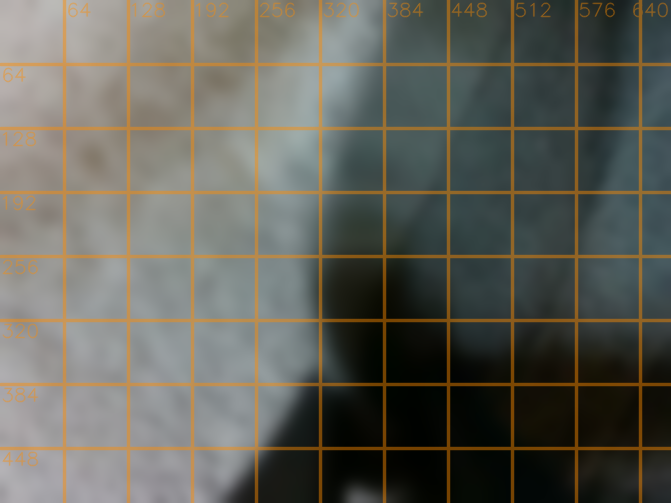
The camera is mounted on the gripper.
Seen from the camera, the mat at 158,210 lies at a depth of 4.2 in.
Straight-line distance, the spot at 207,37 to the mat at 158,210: 1.2 in.
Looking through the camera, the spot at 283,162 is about 4.2 in away.
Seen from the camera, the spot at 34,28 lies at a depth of 4.1 in.
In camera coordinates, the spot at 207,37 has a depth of 4.1 in.
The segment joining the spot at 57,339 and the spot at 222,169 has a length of 1.6 in.
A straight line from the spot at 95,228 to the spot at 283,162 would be 1.3 in long.
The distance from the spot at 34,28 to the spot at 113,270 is 1.6 in.
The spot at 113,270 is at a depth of 4.3 in.
